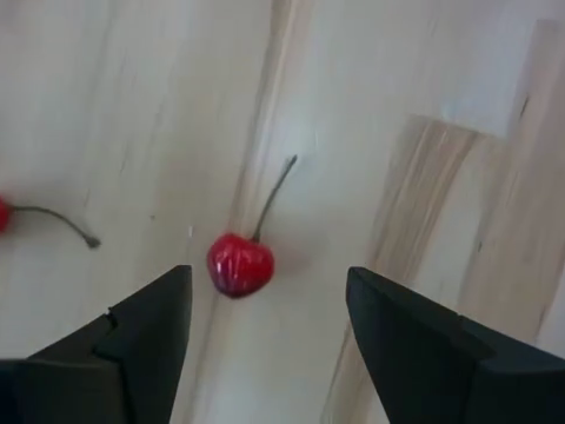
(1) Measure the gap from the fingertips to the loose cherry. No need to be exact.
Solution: Measured from the fingertips, the loose cherry is 3 centimeters away.
